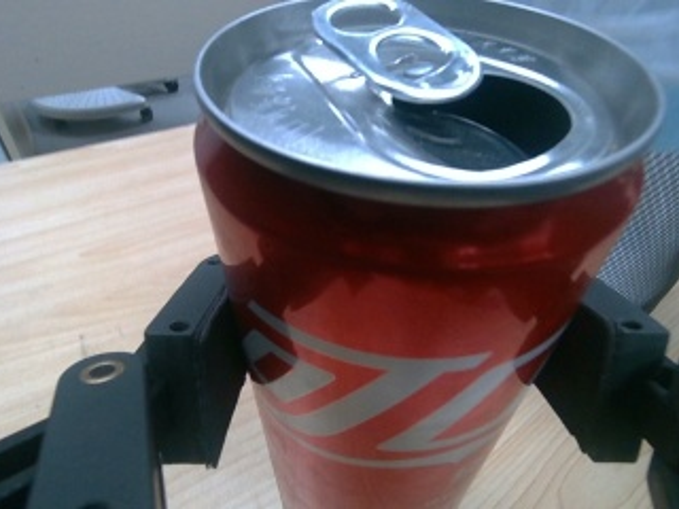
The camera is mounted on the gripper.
estimated 3D distance, pixel 597,28 to pixel 1,249: 38.6 cm
further back: pixel 648,208 or pixel 51,249: pixel 51,249
range offset pixel 147,113 behind pixel 147,62: 60.3 cm
range to pixel 1,249: 33.4 cm
sensor-to-pixel 597,28 distance: 13.7 cm
point-to-point distance pixel 147,113–pixel 648,208: 214.0 cm
